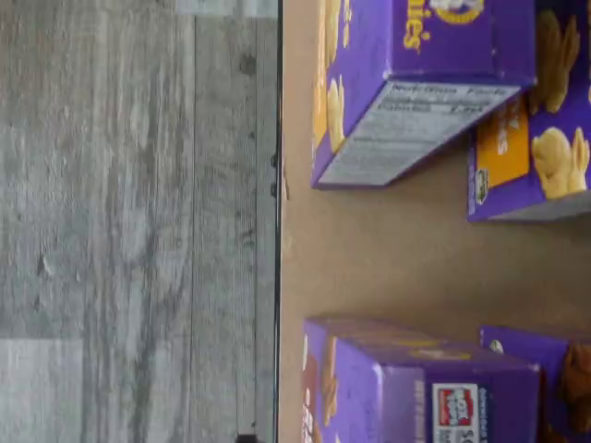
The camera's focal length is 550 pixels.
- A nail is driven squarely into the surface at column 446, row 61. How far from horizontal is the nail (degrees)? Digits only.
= 86
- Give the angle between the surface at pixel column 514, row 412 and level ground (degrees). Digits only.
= 11
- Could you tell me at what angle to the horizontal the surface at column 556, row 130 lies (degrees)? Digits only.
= 88
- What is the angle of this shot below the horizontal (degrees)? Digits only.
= 83
